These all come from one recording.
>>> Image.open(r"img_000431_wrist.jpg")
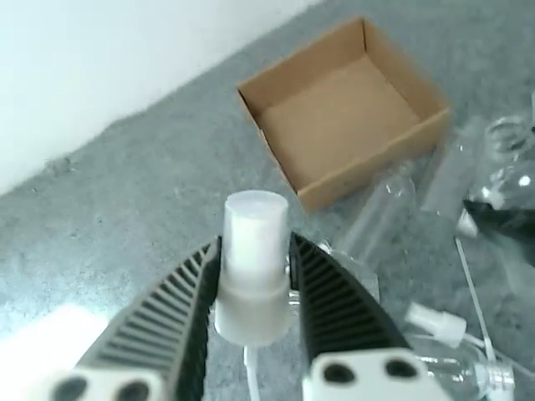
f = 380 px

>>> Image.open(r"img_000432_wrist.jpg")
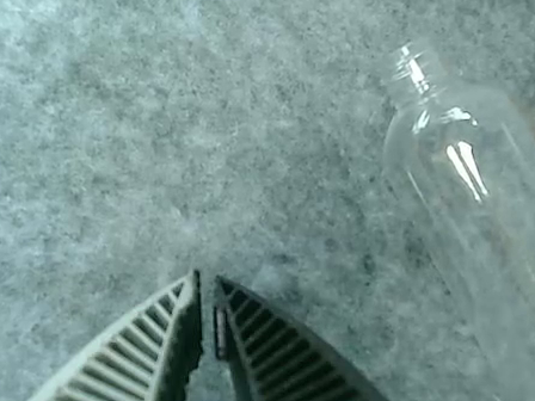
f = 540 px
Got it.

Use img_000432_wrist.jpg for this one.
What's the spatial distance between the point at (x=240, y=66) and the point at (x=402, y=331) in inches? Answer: 3.5 inches
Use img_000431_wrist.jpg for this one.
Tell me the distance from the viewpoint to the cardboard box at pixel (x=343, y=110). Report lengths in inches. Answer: 17.3 inches
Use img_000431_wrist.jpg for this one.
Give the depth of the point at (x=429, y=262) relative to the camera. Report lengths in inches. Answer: 13.3 inches
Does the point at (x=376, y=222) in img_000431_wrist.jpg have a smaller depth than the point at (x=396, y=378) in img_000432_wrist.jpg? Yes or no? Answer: no
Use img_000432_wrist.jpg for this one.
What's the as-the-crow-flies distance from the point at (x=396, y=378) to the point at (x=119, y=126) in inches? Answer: 4.0 inches
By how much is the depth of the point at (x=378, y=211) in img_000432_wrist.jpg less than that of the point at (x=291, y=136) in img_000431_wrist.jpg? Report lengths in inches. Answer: 11.3 inches
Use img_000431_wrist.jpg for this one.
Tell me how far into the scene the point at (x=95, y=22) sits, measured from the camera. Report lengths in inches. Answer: 17.3 inches
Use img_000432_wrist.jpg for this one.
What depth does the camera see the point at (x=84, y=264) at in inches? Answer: 5.3 inches
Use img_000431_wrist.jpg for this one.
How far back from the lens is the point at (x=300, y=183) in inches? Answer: 16.3 inches
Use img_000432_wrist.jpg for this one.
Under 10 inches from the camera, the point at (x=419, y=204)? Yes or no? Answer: yes
